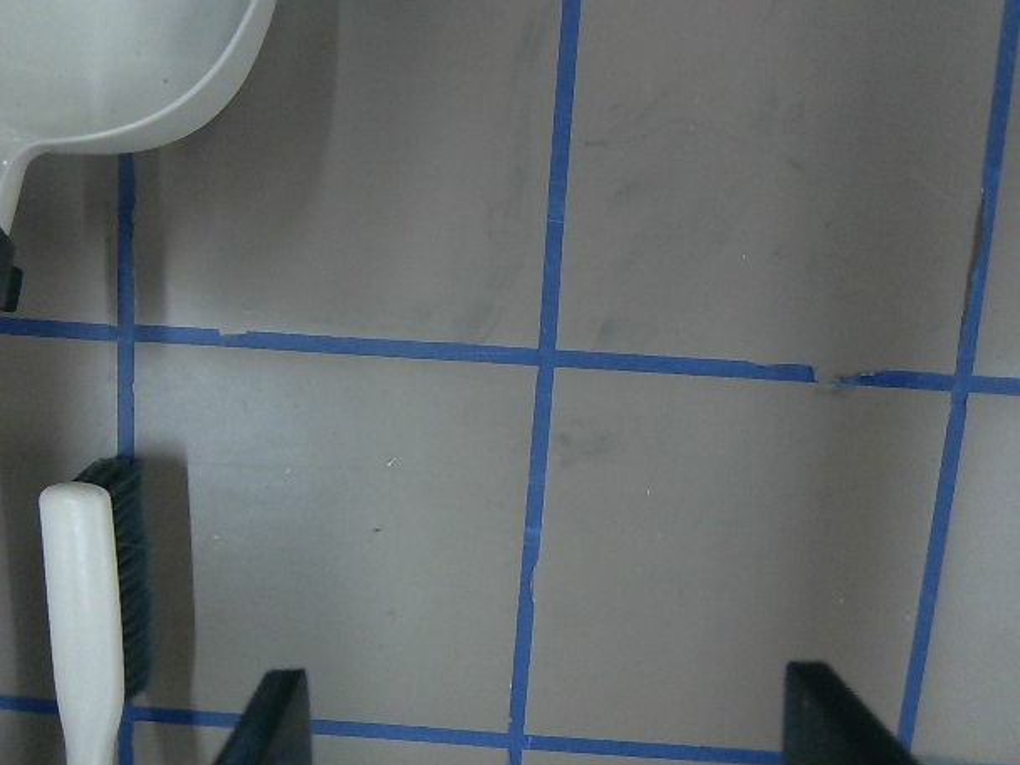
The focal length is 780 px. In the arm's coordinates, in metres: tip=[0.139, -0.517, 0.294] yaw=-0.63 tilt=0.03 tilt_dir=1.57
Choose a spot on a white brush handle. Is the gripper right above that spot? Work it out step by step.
White brush handle: pixel (74, 510)
Where the gripper would land: (521, 462)
Error right in the image ≈ -0.238 m
Error up in the image ≈ -0.013 m
Image right, in the arm's axes = (cos(yaw), sin(yaw)) = (cos(-0.63), sin(-0.63)) = (0.808, -0.589)
Image up, in the arm's axes = (-sin(yaw), cos(yaw)) = (0.589, 0.808)
Move = error right * image right + error up * image up = -0.238 * (0.808, -0.589) + (-0.013) * (0.589, 0.808) = (-0.200, 0.130) m
Goal = tip + move = (0.139, -0.517) + (-0.200, 0.130) = (-0.061, -0.387) m
Length of the move = sqrt((-0.200)^2 + 0.130^2) = 0.239 m
Lined up (within 0.02 m)? 0.239 >= 0.02, so no
